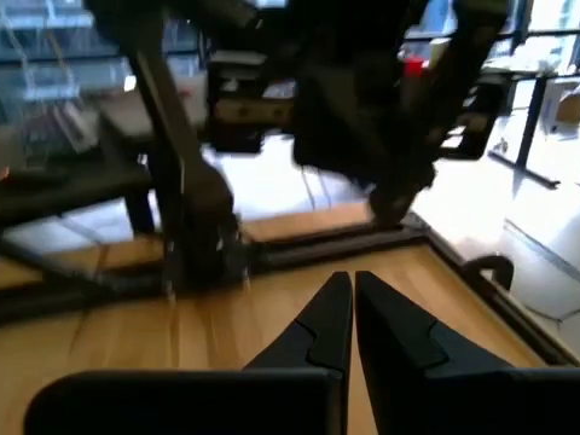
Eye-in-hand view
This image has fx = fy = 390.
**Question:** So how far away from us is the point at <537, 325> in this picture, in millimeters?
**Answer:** The camera is separated from the point at <537, 325> by 459mm.

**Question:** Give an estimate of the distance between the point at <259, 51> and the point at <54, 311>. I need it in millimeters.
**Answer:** The segment joining the point at <259, 51> and the point at <54, 311> has a length of 465mm.

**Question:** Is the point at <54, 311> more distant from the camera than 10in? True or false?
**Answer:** true

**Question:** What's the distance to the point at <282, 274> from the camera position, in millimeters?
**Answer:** The depth of the point at <282, 274> is 610mm.

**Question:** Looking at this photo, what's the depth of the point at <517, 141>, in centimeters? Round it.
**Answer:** The range from the camera to the point at <517, 141> is 333cm.

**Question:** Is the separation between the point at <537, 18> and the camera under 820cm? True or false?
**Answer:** true

